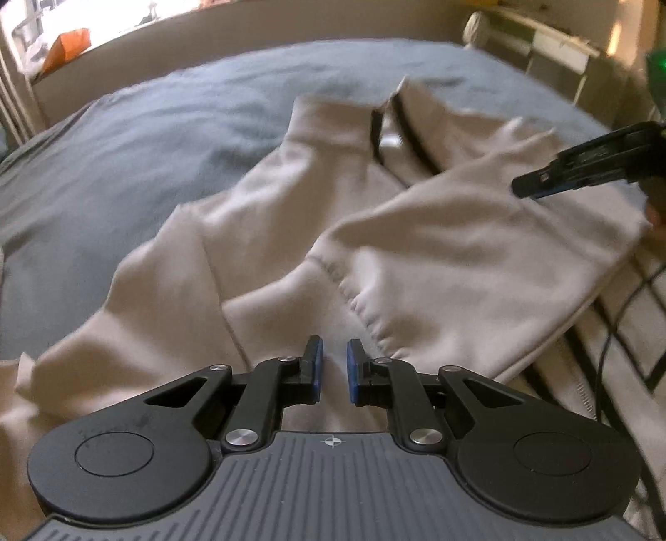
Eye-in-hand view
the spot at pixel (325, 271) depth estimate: 7.5 in.
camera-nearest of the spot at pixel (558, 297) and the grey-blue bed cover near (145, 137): The spot at pixel (558, 297).
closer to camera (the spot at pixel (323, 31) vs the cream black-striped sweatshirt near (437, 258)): The cream black-striped sweatshirt near (437, 258).
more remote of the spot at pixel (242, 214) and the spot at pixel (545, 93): The spot at pixel (545, 93).
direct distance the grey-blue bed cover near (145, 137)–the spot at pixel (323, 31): 48.8 in.
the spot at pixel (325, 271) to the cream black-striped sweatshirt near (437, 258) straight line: 3.1 in.
